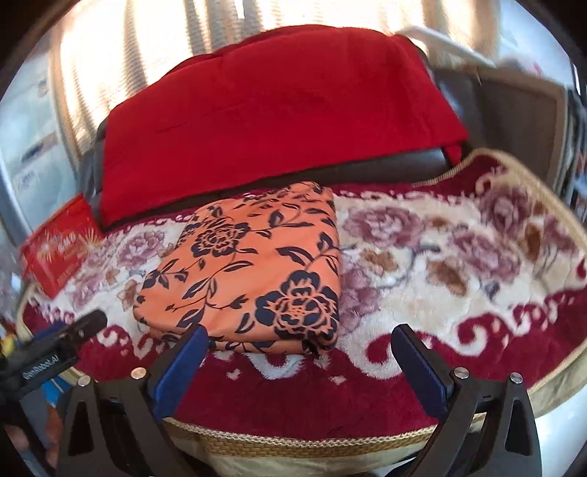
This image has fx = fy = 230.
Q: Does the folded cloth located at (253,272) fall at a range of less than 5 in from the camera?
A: No.
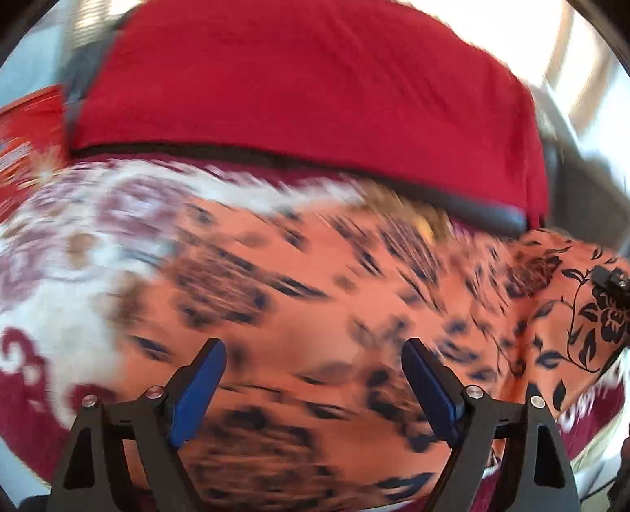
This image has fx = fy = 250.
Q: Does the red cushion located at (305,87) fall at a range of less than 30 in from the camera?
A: Yes.
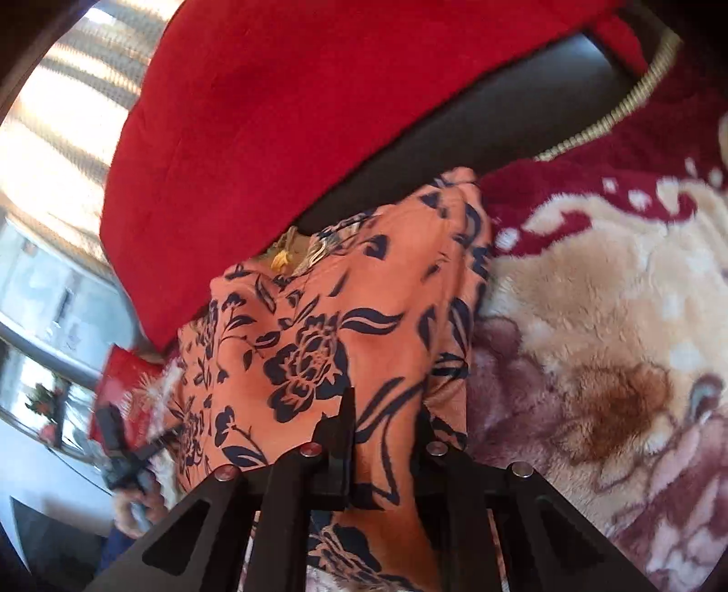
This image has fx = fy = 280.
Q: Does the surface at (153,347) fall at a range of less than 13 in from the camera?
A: No.
